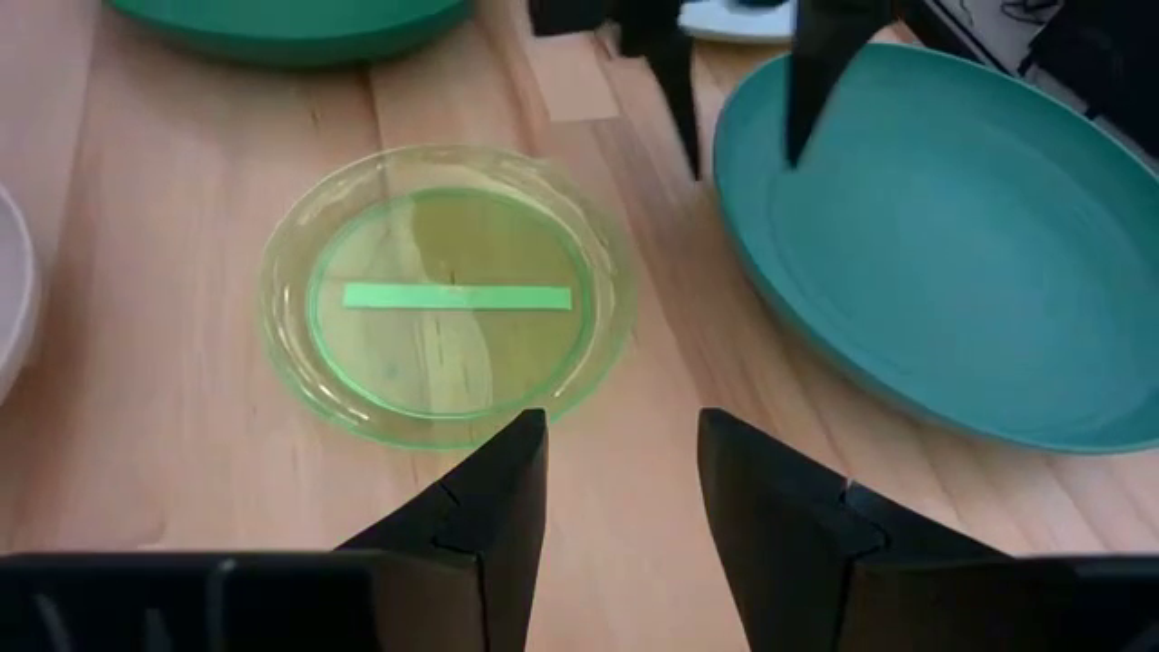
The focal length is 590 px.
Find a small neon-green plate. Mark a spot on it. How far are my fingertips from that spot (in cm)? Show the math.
Where the fingertips would meet: at (633, 431), depth ≈ 10.9 cm
Small neon-green plate: at (448, 290), depth ≈ 25.8 cm
Ahead = object depth - fingertip depth = 25.8 - 10.9 = 14.9 cm
Right of the fingertips ≈ -6.6 cm
Down from the fingertips ≈ -3.6 cm
Total distance = sqrt(ahead^2 + right^2 + down^2) = sqrt(14.9^2 + (-6.6)^2 + (-3.6)^2) = 16.7 cm
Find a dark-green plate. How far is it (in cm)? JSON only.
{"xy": [339, 44], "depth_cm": 29.1}
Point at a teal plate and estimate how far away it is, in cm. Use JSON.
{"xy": [948, 247], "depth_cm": 31.3}
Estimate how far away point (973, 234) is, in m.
0.320
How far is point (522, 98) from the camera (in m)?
0.328
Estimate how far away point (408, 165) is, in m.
0.289
